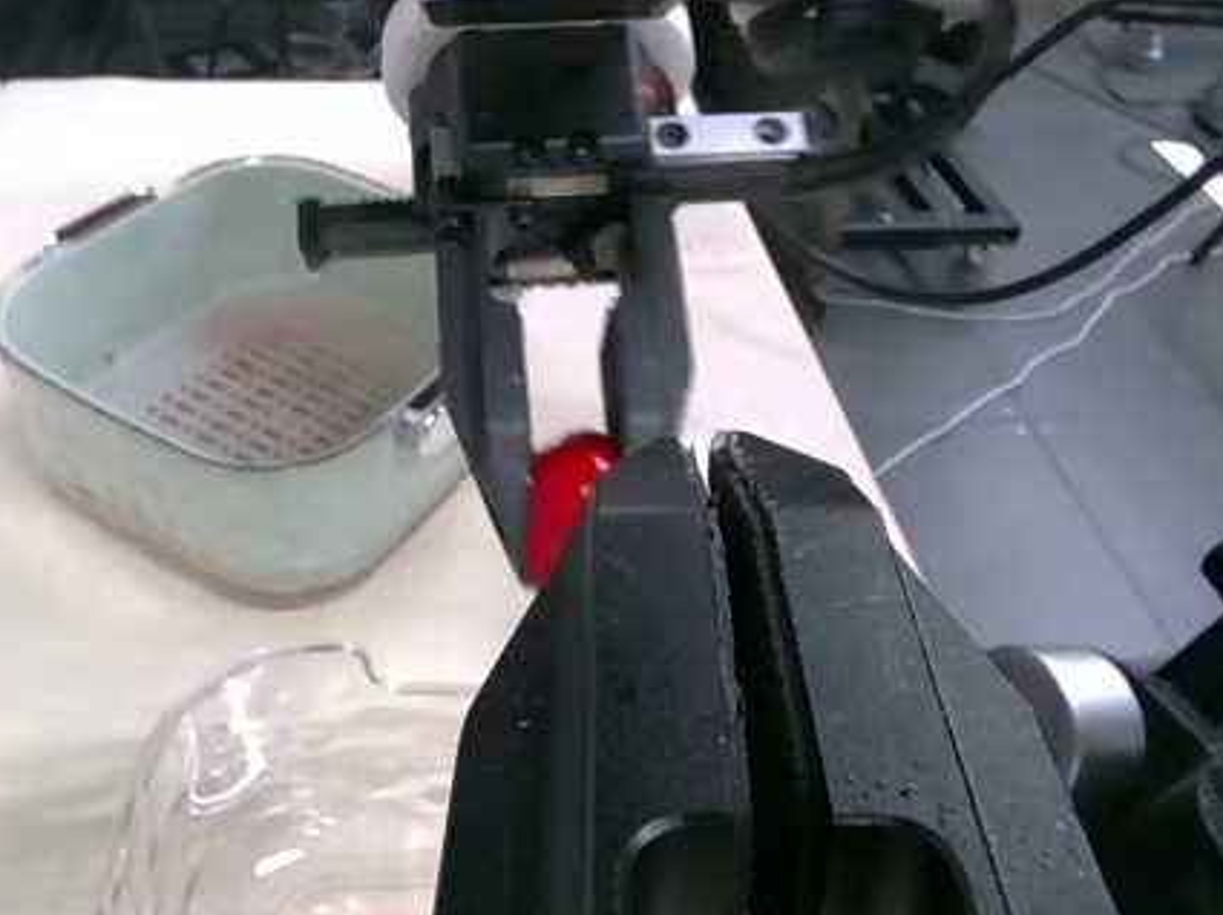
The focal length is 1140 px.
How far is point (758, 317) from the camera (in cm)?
53.3
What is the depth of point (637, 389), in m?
0.212
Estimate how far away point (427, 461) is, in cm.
38.6
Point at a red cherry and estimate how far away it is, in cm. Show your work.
Location: (568, 473)
Edge pixels: (527, 544), (591, 431)
Size in pixels = sqrt((591 - 527)^2 + (544 - 431)^2) = 130 px
Physical size: about 2.4 cm
Distance = focal length * physical size / size in pixels = 1140 * 2.4 / 130 = 21.0 cm
